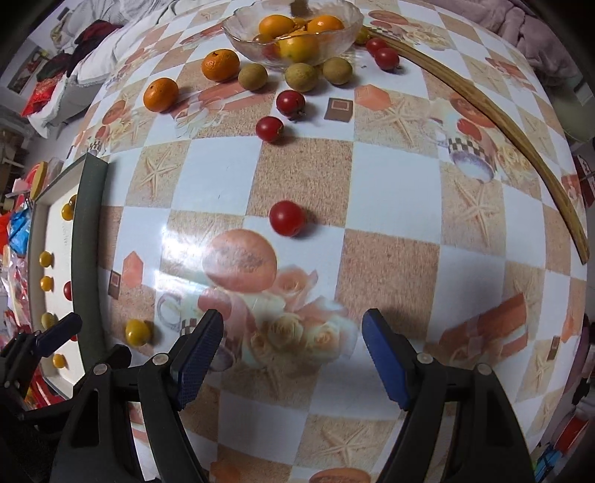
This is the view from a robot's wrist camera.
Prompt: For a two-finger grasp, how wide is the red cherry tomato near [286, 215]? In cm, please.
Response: 2.2 cm

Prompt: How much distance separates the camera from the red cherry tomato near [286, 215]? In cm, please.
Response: 12.8 cm

